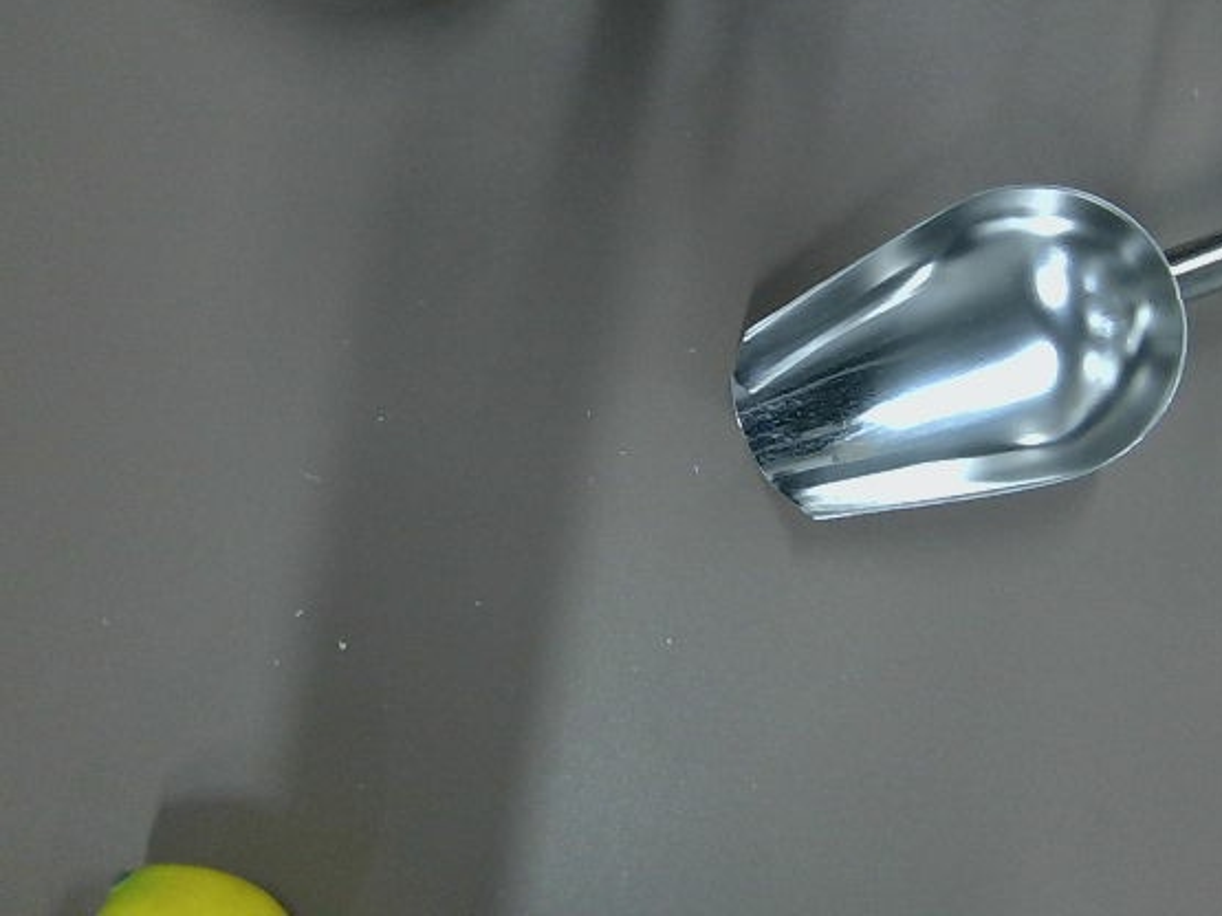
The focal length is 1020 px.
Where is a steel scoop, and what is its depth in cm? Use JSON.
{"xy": [972, 357], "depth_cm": 34.8}
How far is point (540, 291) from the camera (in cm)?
36.6
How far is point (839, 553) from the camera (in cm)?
37.1
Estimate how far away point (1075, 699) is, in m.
0.374
